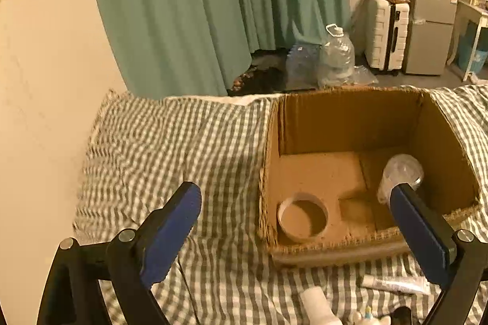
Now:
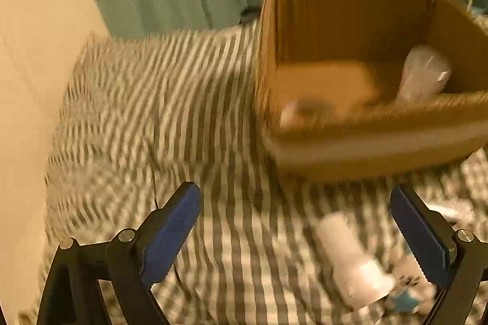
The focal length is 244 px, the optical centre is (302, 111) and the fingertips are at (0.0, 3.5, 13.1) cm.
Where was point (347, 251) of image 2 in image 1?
[319, 313]
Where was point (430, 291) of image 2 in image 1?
out of view
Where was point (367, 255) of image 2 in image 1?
[335, 316]
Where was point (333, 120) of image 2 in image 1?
[311, 248]
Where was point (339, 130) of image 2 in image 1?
[316, 252]
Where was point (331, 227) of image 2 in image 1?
[310, 296]
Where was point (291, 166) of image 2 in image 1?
[282, 263]
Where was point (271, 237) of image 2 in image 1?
[268, 299]
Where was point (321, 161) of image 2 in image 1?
[305, 261]
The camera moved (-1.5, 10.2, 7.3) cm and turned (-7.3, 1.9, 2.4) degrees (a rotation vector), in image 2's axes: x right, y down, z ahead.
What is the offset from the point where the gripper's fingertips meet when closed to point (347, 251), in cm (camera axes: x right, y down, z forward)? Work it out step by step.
In image 1: (319, 313)
Lens distortion: too large to triangulate
Estimated depth ≈ 19.3 cm
Right of the camera ≈ 4.1 cm
Down from the camera ≈ 12.8 cm
Offset = (right, down, depth) - fingertips = (4.1, 12.8, 19.3) - (0.0, 3.5, 13.1) = (4.1, 9.3, 6.2) cm
Between the fingers? no
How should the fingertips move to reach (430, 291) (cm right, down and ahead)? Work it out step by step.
In image 1: out of view, so can't triangulate
Estimated depth ≈ 16.7 cm
Right of the camera ≈ 12.8 cm
Down from the camera ≈ 18.0 cm
Offset = (right, down, depth) - fingertips = (12.8, 18.0, 16.7) - (0.0, 3.5, 13.1) = (12.8, 14.5, 3.6) cm
Between the fingers? no
